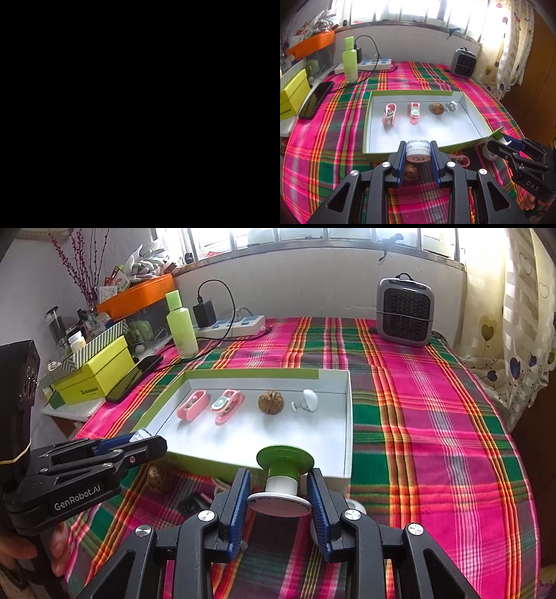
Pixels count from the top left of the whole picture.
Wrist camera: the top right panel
Give me the range from the camera to the tray at (x=367, y=124). Answer: 0.165 metres
Give me the range from the camera to the plaid cloth at (x=331, y=146). Answer: 0.145 metres
Give me the range from the camera to the white hook at (x=451, y=106). Answer: 0.250 metres
Give me the range from the camera to the walnut at (x=437, y=108). Answer: 0.228 metres
Give me the range from the camera to pixel (x=348, y=183). Answer: 0.052 metres
Give me the range from the camera to pixel (x=433, y=143). Answer: 0.110 metres
Quick one: pixel (x=482, y=41) or pixel (x=488, y=106), which is farther out from the camera? Answer: pixel (x=482, y=41)
Judging from the image, how far is the white hook at (x=451, y=106) from the walnut at (x=437, y=108)? Answer: 0.046 metres
